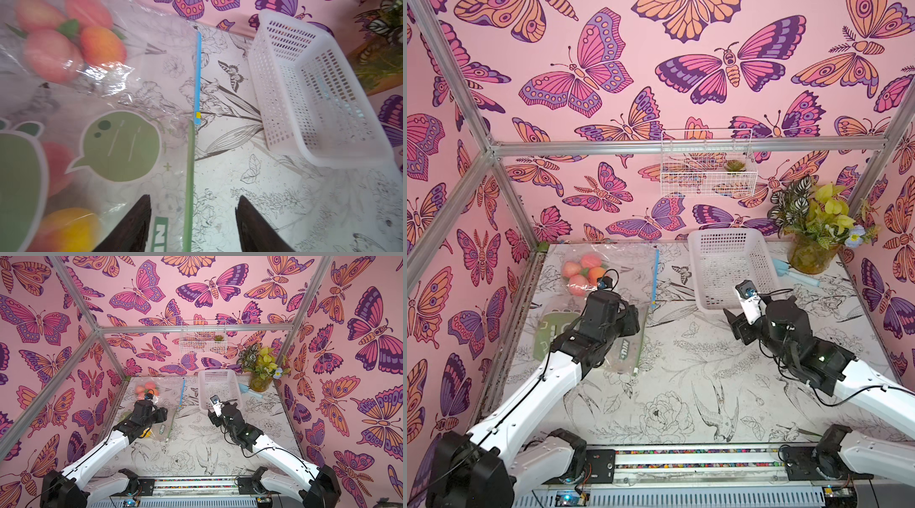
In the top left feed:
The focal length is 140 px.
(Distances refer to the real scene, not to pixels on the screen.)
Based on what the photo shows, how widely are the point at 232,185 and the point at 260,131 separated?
146 millimetres

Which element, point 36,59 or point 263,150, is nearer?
point 36,59

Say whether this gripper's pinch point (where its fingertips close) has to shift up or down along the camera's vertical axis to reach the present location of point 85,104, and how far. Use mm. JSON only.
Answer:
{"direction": "up", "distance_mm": 81}

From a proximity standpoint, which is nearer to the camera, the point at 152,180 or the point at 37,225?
the point at 37,225

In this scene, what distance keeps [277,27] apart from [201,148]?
14.06 inches

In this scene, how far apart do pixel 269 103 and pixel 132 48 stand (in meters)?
0.329

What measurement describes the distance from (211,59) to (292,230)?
40.7cm

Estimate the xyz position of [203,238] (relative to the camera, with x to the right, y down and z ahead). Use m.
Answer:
(0.014, 0.179, 0.235)

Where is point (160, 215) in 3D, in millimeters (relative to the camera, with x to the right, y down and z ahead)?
(-56, 139, 228)

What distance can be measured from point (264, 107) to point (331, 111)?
0.214 meters

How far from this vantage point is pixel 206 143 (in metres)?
0.295

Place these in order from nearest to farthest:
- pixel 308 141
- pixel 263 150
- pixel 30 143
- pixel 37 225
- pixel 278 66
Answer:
pixel 37 225
pixel 30 143
pixel 278 66
pixel 263 150
pixel 308 141

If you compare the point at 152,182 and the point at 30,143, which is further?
the point at 152,182

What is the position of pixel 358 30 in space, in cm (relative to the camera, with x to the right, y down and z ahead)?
(57.3, -30.5, 49.4)

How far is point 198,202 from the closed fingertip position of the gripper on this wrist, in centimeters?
17.6

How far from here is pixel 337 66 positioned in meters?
0.387

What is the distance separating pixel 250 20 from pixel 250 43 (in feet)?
0.207

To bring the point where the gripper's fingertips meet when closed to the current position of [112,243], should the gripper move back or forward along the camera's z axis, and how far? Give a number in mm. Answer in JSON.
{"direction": "back", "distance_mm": 37}

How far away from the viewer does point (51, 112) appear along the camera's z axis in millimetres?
233

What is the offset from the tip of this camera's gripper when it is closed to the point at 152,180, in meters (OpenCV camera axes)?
(-0.072, 0.041, 0.147)

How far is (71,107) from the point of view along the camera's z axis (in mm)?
243

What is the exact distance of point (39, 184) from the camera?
0.143 meters

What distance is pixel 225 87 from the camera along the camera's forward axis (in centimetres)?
36.3

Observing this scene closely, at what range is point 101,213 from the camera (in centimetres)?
20.8

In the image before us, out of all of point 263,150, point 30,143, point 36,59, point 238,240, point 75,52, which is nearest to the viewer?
point 30,143

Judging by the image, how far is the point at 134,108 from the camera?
0.902 feet

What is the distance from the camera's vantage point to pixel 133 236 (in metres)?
0.075
